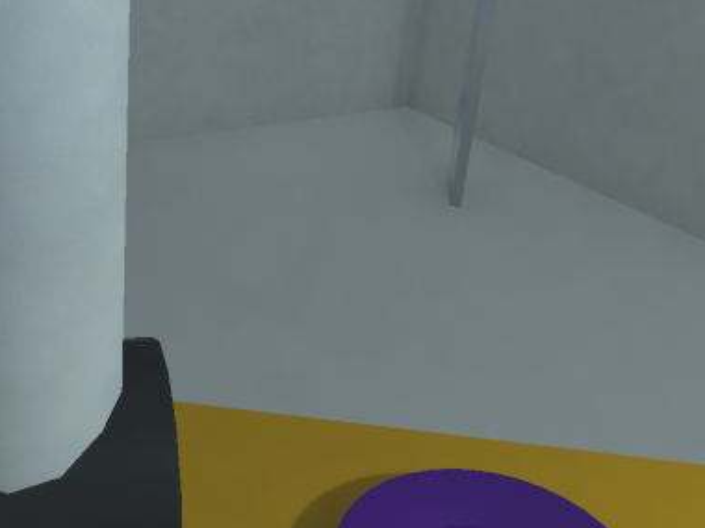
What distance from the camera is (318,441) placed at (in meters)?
0.681

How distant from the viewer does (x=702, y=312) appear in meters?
2.725

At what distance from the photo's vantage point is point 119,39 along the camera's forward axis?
271 millimetres

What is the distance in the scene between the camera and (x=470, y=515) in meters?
0.617

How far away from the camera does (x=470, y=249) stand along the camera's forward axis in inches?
115.46
